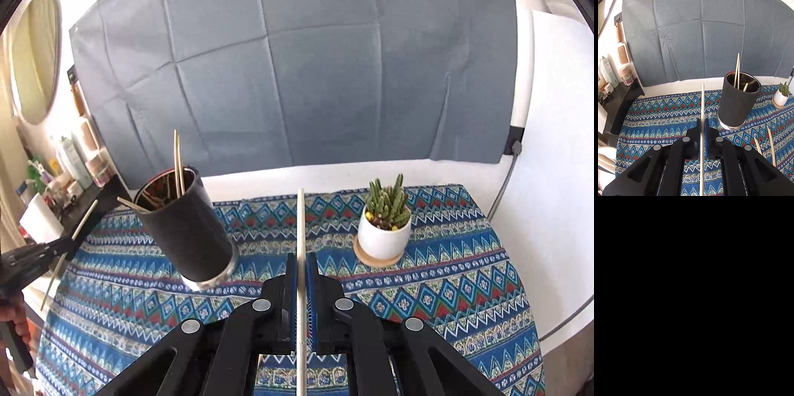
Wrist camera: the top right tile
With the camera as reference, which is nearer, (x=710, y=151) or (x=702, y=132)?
(x=710, y=151)

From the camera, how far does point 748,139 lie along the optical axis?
0.836 feet

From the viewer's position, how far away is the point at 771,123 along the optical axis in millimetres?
277

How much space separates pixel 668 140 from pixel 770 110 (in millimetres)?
433

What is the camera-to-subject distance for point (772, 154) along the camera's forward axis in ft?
0.62

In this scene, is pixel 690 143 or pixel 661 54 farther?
pixel 661 54

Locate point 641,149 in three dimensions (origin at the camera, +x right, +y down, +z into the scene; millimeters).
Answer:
(-195, 178, 247)

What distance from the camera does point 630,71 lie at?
409 mm

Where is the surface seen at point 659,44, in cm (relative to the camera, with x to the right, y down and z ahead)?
(-17.0, -24.8, 35.5)

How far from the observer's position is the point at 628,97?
38.5 cm

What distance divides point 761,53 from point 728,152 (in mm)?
567

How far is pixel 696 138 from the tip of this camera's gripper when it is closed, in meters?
0.05

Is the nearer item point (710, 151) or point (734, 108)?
point (710, 151)

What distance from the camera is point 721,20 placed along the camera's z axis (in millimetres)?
288

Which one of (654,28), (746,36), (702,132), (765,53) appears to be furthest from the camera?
(765,53)

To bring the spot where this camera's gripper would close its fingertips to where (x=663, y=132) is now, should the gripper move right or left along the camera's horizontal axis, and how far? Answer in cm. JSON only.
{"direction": "left", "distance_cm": 12.4}

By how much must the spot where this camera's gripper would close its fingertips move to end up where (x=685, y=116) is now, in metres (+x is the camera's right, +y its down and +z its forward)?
(-0.047, 0.033, 0.216)

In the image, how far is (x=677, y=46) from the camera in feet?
1.23

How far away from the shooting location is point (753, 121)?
11.68 inches

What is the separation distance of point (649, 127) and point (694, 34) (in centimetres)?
42.9

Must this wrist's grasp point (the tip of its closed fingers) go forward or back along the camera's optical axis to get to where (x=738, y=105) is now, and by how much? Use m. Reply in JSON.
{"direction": "forward", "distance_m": 0.086}

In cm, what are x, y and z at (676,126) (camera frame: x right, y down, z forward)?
(-6.9, 10.2, 31.3)

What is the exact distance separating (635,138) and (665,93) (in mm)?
337

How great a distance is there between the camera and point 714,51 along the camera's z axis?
1.313 ft

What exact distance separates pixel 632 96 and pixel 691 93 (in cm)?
32.1

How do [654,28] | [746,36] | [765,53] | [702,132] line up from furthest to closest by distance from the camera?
[765,53] > [746,36] > [654,28] > [702,132]

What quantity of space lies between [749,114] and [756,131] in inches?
3.10
